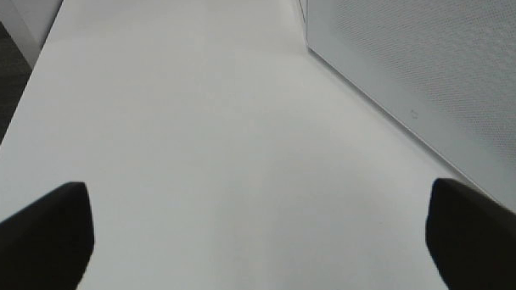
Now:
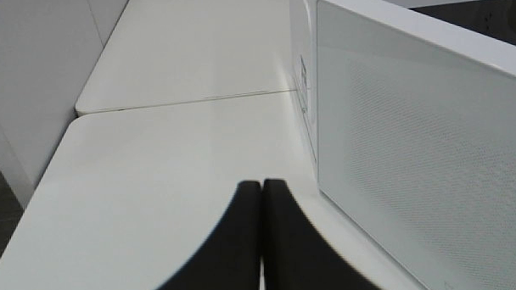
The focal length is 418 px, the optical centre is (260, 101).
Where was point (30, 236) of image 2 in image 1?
[42, 86]
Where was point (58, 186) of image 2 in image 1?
[62, 46]
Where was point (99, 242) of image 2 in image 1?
[106, 90]
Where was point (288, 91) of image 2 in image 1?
out of view
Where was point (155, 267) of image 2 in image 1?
[159, 109]
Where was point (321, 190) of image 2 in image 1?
[308, 47]
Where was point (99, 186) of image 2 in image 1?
[101, 46]
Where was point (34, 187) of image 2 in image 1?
[40, 46]
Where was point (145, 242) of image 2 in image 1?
[148, 90]
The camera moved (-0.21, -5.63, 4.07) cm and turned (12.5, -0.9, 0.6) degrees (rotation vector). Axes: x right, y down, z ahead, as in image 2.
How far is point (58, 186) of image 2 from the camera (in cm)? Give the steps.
In image 1: (62, 46)
Lens distortion: small
Without the rotation = (62, 46) rotated by (-12.5, 0.9, -0.6) degrees = (71, 140)
Shift in y = 140 − 186 = -46 px
Pixels from centre = 140 − 101 = 39 px
Depth = (focal length × move down − pixels from centre × move ahead) ÷ shift = (418 × (-5.63) − 39 × 4.07) ÷ (-46) = (-2353.34 − 158.73) ÷ (-46) = -2512.07 ÷ (-46) = 54.6 cm
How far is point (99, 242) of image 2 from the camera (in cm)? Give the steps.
In image 1: (106, 90)
Lens distortion: small
Without the rotation = (106, 90) rotated by (-12.5, 0.9, -0.6) degrees = (111, 184)
Shift in y = 184 − 242 = -58 px
Pixels from centre = 184 − 101 = 83 px
Depth = (focal length × move down − pixels from centre × move ahead) ÷ shift = (418 × (-5.63) − 83 × 4.07) ÷ (-58) = (-2353.34 − 337.81) ÷ (-58) = -2691.15 ÷ (-58) = 46.4 cm
